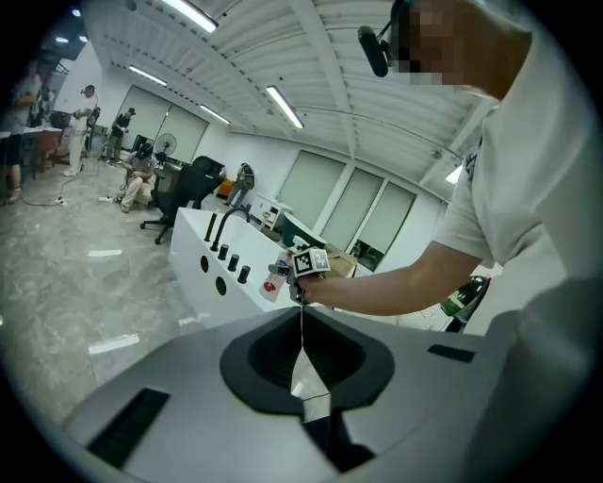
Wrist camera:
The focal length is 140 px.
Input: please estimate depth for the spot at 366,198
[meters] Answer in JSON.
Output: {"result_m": 3.10}
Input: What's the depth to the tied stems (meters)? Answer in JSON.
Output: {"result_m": null}
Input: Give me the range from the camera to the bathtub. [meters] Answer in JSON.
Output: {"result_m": 0.77}
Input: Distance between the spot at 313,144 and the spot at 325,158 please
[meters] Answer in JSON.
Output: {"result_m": 0.51}
